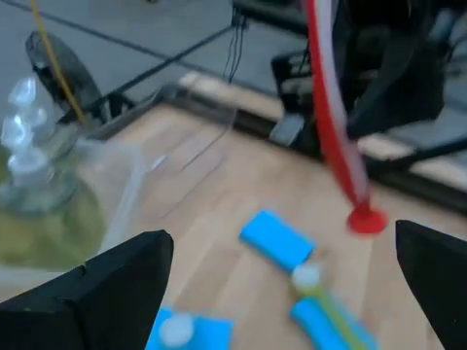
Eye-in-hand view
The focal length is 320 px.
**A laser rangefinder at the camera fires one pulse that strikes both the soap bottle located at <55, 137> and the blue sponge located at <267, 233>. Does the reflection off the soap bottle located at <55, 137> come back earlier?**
Yes

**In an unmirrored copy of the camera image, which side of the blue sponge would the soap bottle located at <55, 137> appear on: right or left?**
Left

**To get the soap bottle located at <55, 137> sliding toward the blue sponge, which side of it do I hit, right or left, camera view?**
Left

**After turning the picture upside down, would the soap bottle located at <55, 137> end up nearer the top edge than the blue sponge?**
No

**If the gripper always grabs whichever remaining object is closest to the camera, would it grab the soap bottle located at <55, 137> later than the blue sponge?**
No

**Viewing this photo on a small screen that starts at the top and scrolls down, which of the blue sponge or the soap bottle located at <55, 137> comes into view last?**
The blue sponge

